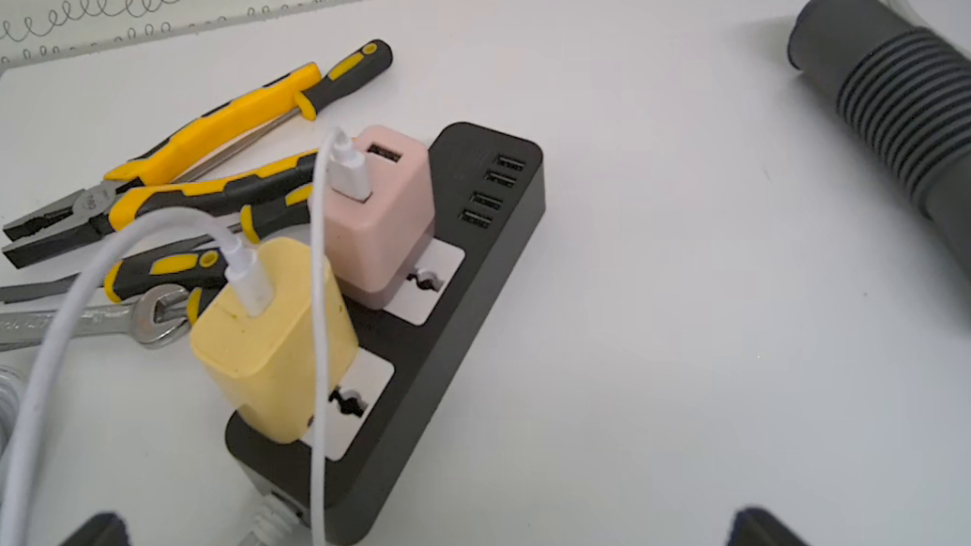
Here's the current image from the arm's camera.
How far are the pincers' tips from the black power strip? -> Around 18.2 cm
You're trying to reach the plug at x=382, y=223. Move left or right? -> Left
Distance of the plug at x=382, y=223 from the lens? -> Around 19.7 cm
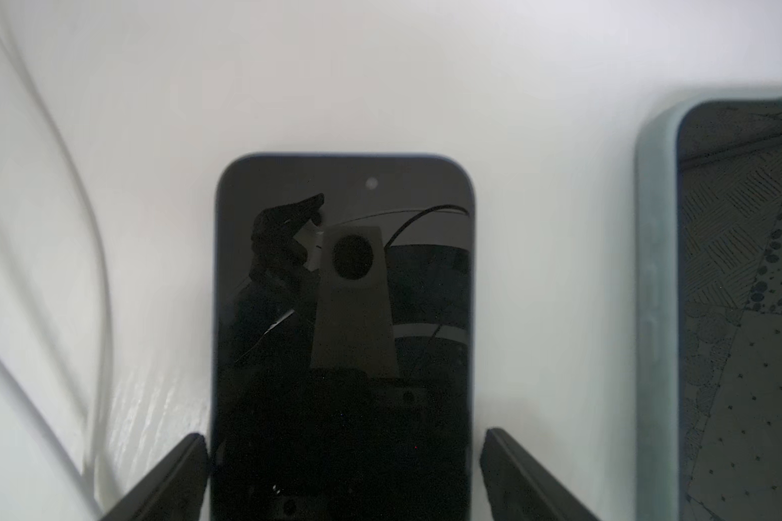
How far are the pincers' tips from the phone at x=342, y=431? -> Around 0.7 cm
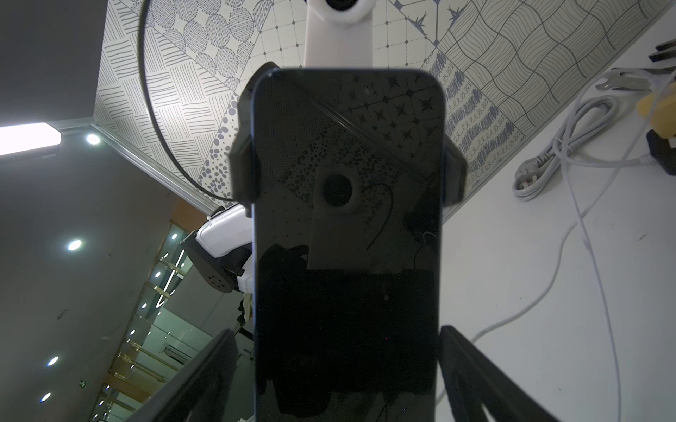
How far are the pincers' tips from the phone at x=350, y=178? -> Around 6.1 cm
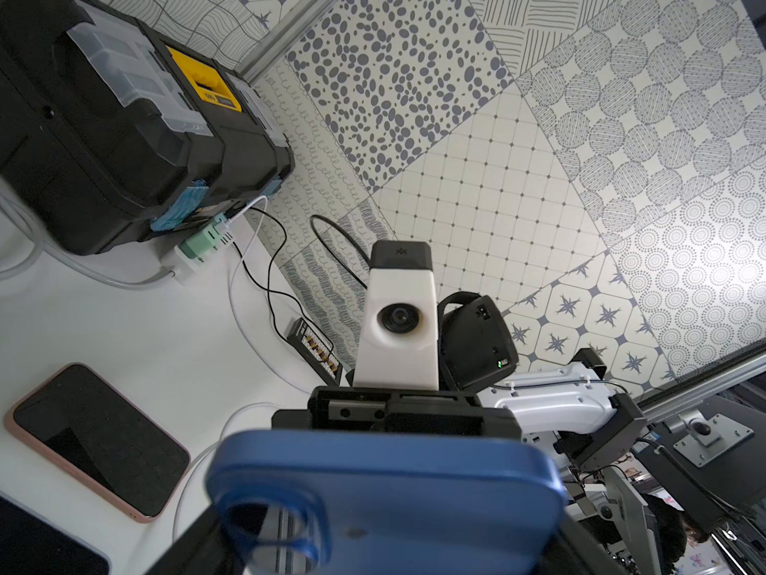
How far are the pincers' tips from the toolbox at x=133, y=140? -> Around 39.3 cm
